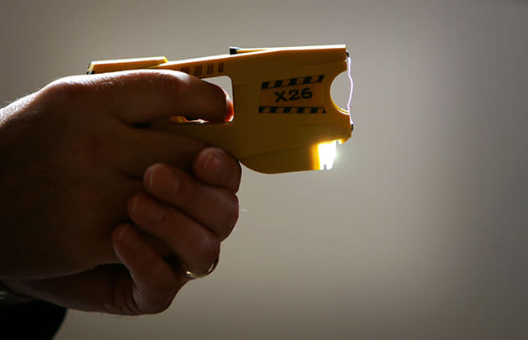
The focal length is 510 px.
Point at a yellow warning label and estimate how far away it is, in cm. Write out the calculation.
Position in the image: (292, 92)
Edges: (261, 96), (320, 89)
Size in the image = √((320 − 261)² + (96 − 89)²) = 59 px
Real size ≈ 3.5 cm
Distance from the camera = focal length × real size ÷ size in the image = 510 × 3.5 ÷ 59 = 30.3 cm
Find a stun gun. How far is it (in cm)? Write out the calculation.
Position in the image: (266, 106)
Edges: (90, 70), (351, 121)
Size in the image = √((351 − 90)² + (121 − 70)²) = 266 px
Real size ≈ 15.5 cm
Distance from the camera = focal length × real size ÷ size in the image = 510 × 15.5 ÷ 266 = 29.7 cm
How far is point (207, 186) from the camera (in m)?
0.295
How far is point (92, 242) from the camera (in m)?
0.289
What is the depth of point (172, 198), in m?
0.286
